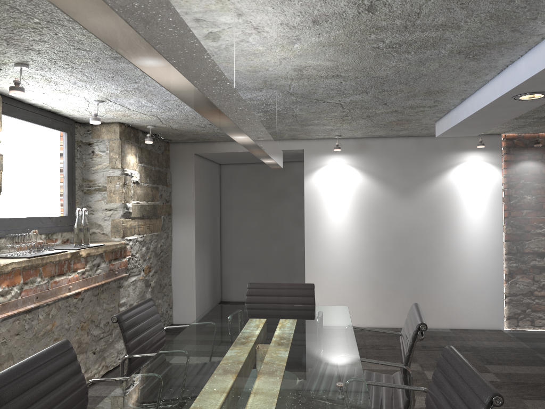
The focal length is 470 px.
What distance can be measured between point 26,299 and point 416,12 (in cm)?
261

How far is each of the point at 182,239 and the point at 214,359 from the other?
3.65m

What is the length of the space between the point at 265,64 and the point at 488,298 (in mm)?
3988

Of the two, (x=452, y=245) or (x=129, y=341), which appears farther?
(x=452, y=245)

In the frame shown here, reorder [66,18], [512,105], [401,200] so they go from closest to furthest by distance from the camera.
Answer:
[66,18]
[512,105]
[401,200]

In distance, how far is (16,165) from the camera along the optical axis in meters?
3.39

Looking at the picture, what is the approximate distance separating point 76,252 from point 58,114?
1.24 meters

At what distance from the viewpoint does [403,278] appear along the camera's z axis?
17.4ft

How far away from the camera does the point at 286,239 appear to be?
22.4 feet

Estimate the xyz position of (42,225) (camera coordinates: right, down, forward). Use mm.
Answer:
(-1776, 158, 3642)

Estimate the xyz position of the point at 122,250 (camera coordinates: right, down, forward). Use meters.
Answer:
(-1.34, 0.41, 4.19)

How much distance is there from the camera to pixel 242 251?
689 cm

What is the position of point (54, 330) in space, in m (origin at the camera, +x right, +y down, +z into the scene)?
(-1.45, 0.84, 3.14)

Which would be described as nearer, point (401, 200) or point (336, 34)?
point (336, 34)

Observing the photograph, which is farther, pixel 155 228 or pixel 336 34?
pixel 155 228

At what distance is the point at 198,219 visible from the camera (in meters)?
5.72

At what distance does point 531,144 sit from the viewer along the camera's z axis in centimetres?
444

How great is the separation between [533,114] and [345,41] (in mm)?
2647

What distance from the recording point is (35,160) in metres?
3.61

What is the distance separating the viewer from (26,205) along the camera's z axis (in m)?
3.49

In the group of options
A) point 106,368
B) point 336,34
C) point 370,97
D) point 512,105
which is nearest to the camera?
point 336,34

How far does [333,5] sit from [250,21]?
1.19ft

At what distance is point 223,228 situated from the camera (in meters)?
6.92
